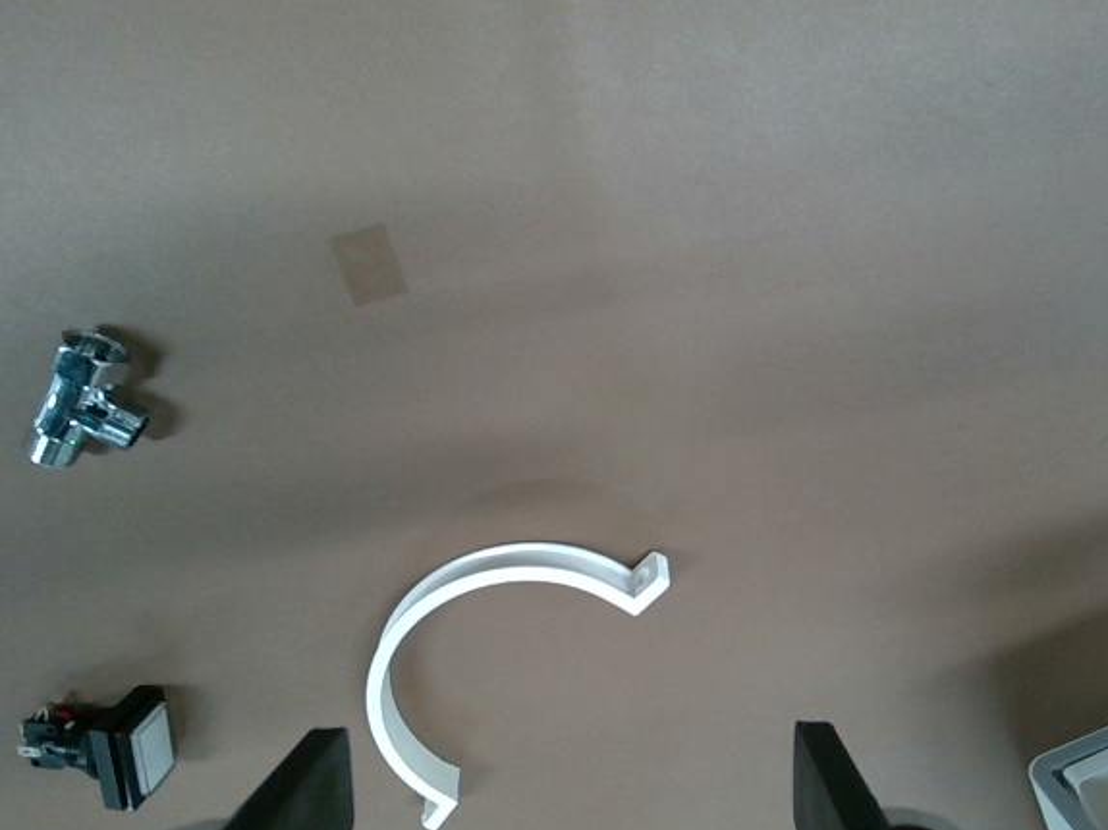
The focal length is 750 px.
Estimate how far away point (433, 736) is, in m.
0.405
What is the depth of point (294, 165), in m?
0.291
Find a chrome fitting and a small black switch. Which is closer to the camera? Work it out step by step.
Chrome fitting: at (78, 394), depth: about 29.9 cm
Small black switch: at (107, 744), depth: about 34.7 cm
Comparison: 29.9 < 34.7
Answer: chrome fitting
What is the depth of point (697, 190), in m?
0.313
